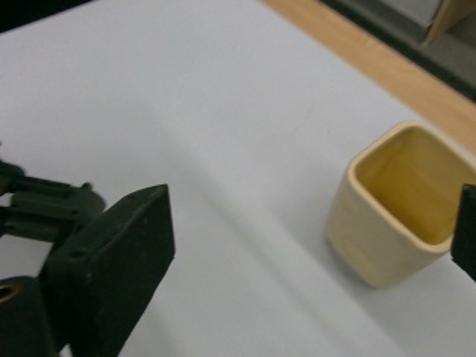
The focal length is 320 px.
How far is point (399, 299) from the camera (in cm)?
27.4
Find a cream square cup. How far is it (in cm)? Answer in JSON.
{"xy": [411, 219], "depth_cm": 29.1}
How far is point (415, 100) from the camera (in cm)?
41.9
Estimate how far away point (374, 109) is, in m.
0.39
